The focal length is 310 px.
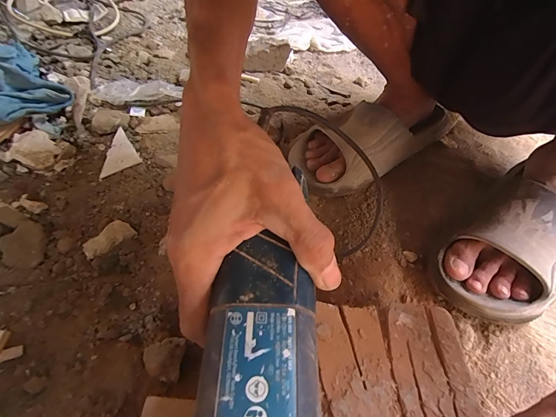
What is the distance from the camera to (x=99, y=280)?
339 millimetres

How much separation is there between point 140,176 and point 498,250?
45.8cm

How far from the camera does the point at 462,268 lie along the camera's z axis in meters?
0.34

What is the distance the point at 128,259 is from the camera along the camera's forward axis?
0.35 metres

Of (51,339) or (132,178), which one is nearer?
(51,339)

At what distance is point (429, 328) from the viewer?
0.852ft

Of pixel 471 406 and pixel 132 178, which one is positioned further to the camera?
pixel 132 178

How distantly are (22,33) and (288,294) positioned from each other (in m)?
0.82

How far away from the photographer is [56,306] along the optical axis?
320mm

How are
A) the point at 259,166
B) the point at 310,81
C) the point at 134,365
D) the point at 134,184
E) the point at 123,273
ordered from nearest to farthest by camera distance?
the point at 259,166
the point at 134,365
the point at 123,273
the point at 134,184
the point at 310,81

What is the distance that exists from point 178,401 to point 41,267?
217 millimetres

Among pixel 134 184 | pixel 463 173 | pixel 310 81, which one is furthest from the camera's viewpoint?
pixel 310 81

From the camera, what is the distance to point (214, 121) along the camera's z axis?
18.3cm

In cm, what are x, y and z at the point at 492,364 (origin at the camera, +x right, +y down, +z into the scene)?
(21.9, 15.9, 31.4)

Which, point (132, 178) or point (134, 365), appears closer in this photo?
point (134, 365)

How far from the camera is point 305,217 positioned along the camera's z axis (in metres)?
0.17

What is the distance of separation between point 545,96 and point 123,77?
63.4 centimetres

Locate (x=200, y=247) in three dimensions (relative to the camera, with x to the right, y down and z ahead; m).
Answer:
(-0.042, 0.021, 0.168)

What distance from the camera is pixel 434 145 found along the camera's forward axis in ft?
1.71

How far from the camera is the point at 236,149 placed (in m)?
0.18

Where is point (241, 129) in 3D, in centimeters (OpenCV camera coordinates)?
(-2.2, -4.7, 18.6)

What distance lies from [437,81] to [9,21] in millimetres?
875

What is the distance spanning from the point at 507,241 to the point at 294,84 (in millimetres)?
468
